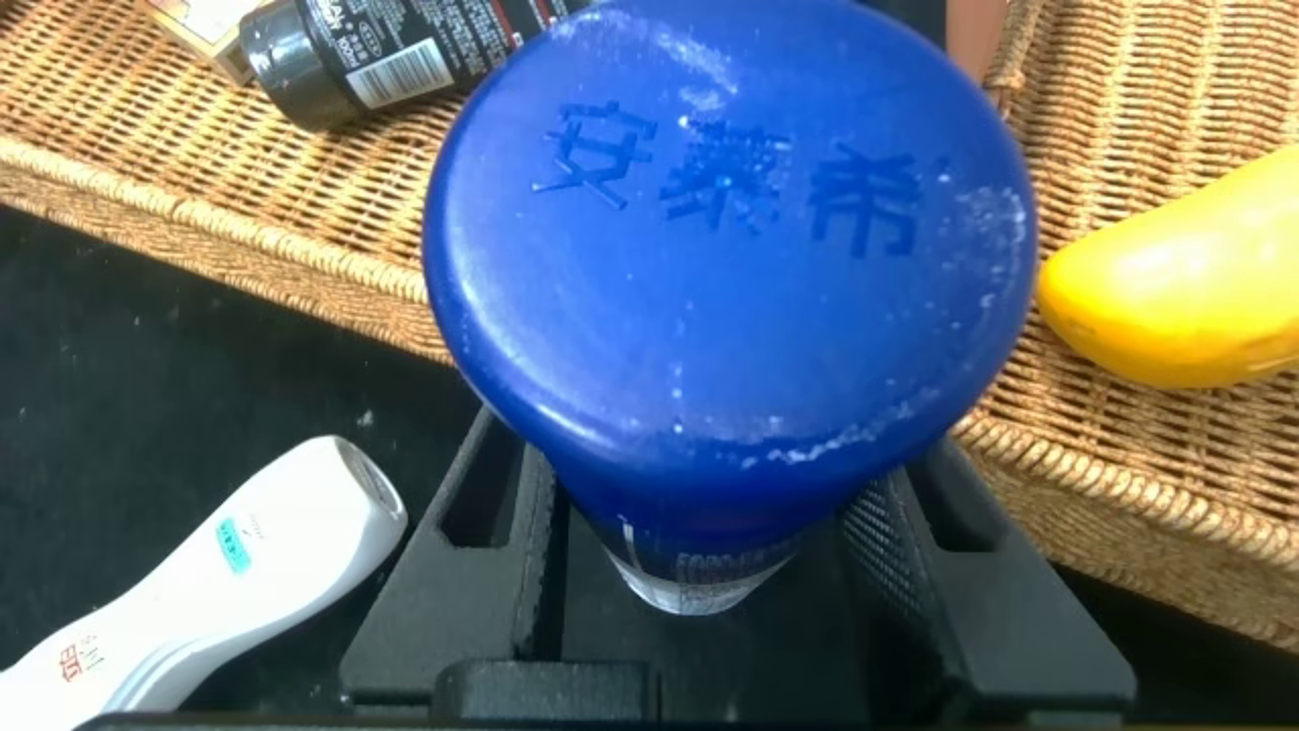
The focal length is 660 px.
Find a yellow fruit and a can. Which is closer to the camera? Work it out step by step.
Yellow fruit: at (1188, 285), depth ≈ 17.3 cm
Can: at (721, 264), depth ≈ 5.7 cm
Comparison: 5.7 < 17.3
Closer to the camera: can
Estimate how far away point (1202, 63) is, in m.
0.245
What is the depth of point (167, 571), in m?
0.192
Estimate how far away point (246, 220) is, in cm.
19.9
